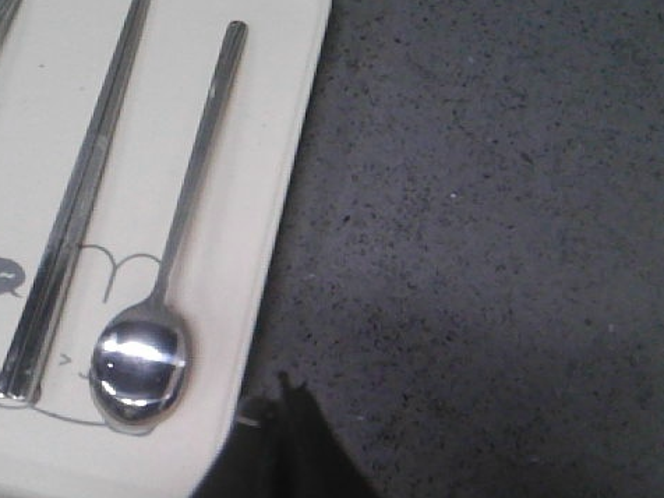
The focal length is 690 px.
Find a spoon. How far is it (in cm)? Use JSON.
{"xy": [142, 349], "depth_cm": 26.0}
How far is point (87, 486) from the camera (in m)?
0.253
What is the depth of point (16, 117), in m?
0.300
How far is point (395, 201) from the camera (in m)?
0.288
